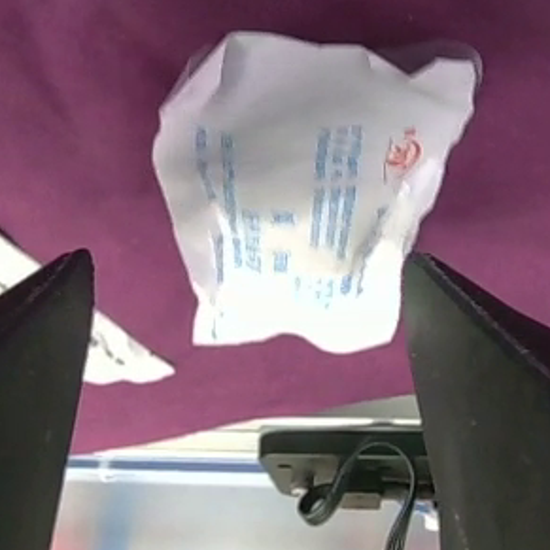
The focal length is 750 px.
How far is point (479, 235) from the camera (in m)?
0.157
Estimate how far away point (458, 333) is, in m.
0.111
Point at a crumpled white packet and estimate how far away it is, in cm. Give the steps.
Pixel: (312, 208)
Opposite edges: (159, 183), (434, 205)
Size in the image = √((434 − 159)² + (205 − 183)²) = 276 px
Real size ≈ 5.2 cm
Depth = focal length × real size ÷ size in the image = 750 × 5.2 ÷ 276 = 14.1 cm
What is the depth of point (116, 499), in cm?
40.8
